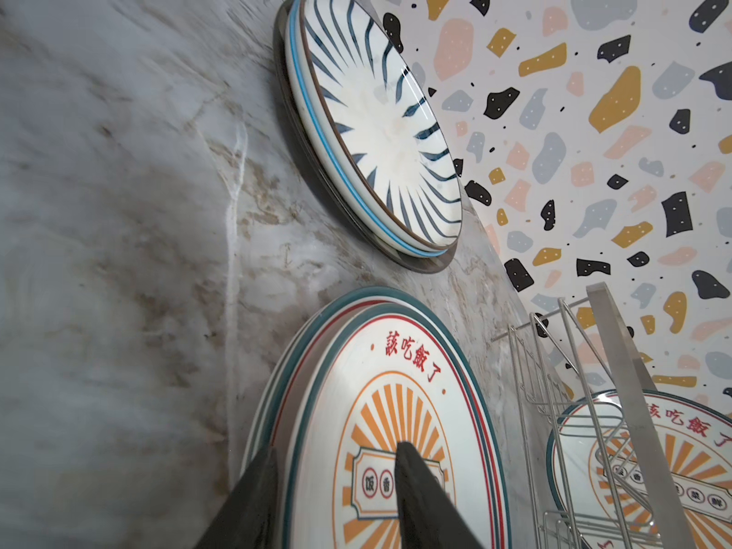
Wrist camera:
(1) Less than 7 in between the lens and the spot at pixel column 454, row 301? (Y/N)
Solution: N.
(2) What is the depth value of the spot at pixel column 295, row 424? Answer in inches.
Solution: 4.1 in.
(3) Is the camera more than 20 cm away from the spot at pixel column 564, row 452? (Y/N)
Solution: Y.
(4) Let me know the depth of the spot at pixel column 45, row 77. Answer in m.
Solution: 0.110 m.
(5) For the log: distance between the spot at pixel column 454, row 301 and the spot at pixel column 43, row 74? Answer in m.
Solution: 0.324 m.
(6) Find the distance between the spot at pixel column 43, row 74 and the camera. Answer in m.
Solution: 0.109 m.
